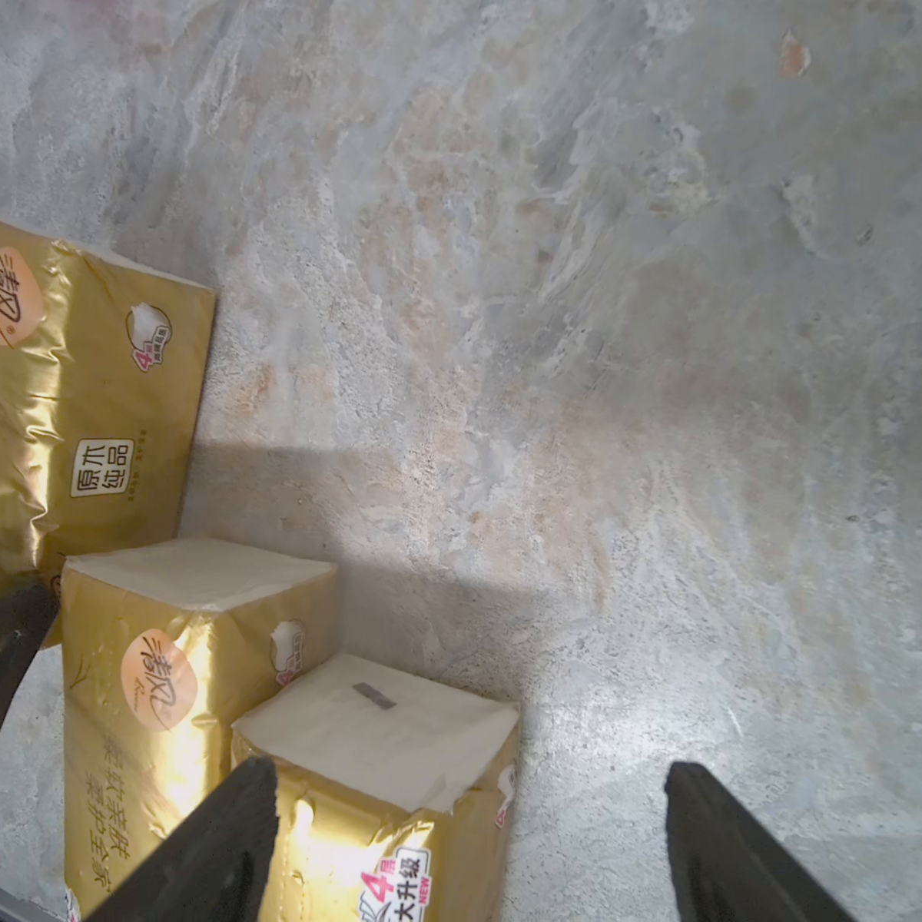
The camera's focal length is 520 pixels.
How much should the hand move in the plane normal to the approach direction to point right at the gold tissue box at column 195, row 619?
Left by 89 mm, then down by 22 mm.
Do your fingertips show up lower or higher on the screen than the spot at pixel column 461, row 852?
Higher.
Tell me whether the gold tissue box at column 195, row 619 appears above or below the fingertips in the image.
Above.
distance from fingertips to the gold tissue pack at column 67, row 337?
Roughly 210 mm.
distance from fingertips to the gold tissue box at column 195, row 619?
Roughly 114 mm.
